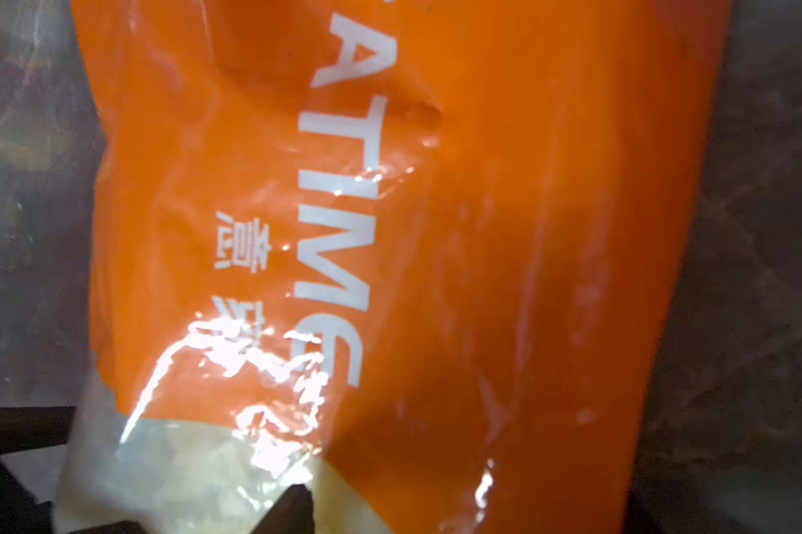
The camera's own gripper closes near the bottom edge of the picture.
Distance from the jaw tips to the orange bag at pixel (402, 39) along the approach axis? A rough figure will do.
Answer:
That'd be 3 cm.
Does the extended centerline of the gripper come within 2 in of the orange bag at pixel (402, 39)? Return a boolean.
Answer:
false
